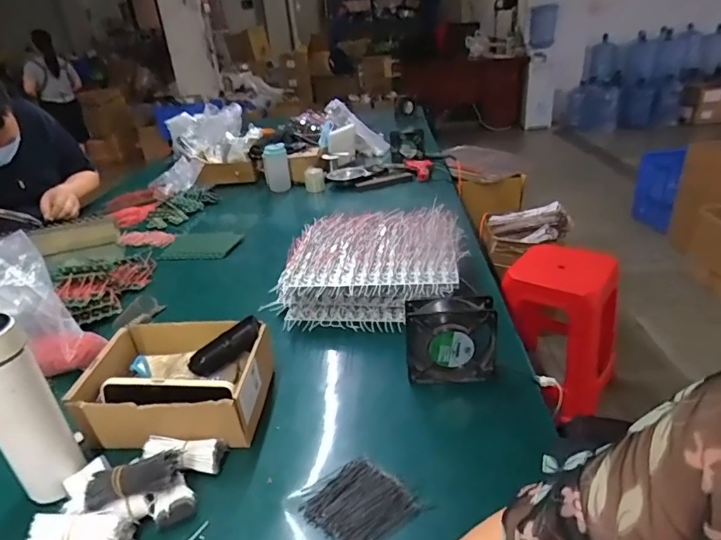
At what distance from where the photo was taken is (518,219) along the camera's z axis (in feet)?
5.987

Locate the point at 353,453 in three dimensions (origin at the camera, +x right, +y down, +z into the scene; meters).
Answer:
(-0.008, 0.220, 0.578)

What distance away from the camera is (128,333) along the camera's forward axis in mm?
706

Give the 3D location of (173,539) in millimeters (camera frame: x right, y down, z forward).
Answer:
(-195, 280, 501)

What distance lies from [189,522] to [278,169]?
1242mm

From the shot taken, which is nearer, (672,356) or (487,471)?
(487,471)

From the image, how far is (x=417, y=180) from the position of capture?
5.058ft

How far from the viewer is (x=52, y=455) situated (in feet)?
1.772

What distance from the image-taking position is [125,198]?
5.227 feet

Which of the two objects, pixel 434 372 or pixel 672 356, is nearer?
pixel 434 372

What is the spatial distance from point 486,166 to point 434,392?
165.3 cm

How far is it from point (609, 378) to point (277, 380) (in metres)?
1.216

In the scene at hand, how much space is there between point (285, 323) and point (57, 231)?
768mm

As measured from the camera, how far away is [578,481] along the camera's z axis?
0.978 feet

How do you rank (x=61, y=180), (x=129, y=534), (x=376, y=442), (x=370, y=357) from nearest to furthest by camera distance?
1. (x=129, y=534)
2. (x=376, y=442)
3. (x=370, y=357)
4. (x=61, y=180)

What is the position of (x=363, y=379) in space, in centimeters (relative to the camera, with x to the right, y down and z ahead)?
(0.5, 15.8, 69.7)

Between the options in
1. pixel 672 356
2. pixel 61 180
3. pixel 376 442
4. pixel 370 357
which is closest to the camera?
pixel 376 442

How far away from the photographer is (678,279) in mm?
2125

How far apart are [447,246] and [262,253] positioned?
51.1cm

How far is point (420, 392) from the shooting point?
66.8 centimetres

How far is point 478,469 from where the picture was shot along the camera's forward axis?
55.2 centimetres

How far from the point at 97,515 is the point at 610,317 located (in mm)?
1448

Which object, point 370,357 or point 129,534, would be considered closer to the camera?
point 129,534
